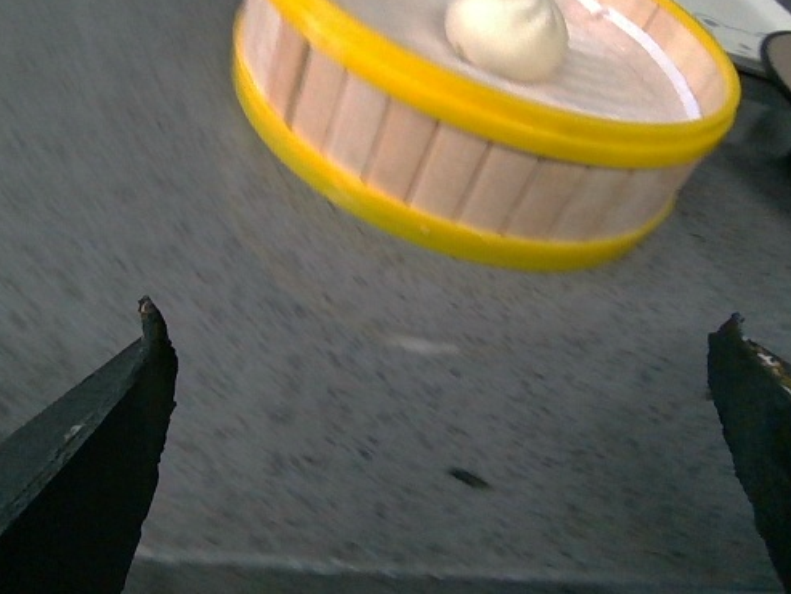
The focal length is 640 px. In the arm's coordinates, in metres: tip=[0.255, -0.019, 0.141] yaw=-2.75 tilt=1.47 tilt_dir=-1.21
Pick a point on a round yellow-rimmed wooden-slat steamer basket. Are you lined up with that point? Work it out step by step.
Round yellow-rimmed wooden-slat steamer basket: pixel (413, 159)
Going straight down, the gripper lands at: (328, 571)
Gap right in the image ≈ 0.012 m
Gap up in the image ≈ 0.115 m
Image right, in the arm's axes = (cos(yaw), sin(yaw)) = (cos(-2.75), sin(-2.75)) = (-0.924, -0.382)
Image up, in the arm's axes = (-sin(yaw), cos(yaw)) = (0.382, -0.924)
Move = gap right × image right + gap up × image up = 0.012 × (-0.924, -0.382) + 0.115 × (0.382, -0.924) = (0.033, -0.111) m
Goal = tip + move = (0.255, -0.019) + (0.033, -0.111) = (0.288, -0.130) m
Length of the move = √(0.033² + (-0.111)²) = 0.116 m
Lined up (within 0.02 m)? 0.116 ≥ 0.02, so no
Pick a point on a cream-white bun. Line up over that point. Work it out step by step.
Cream-white bun: pixel (507, 26)
Going straight down, the gripper lands at: (328, 571)
Gap right in the image ≈ 0.050 m
Gap up in the image ≈ 0.200 m
Image right, in the arm's axes = (cos(yaw), sin(yaw)) = (cos(-2.75), sin(-2.75)) = (-0.924, -0.382)
Image up, in the arm's axes = (-sin(yaw), cos(yaw)) = (0.382, -0.924)
Move = gap right × image right + gap up × image up = 0.050 × (-0.924, -0.382) + 0.200 × (0.382, -0.924) = (0.030, -0.204) m
Goal = tip + move = (0.255, -0.019) + (0.030, -0.204) = (0.285, -0.223) m
Length of the move = √(0.030² + (-0.204)²) = 0.206 m
Already lined up (within 0.02 m)? 0.206 ≥ 0.02, so no
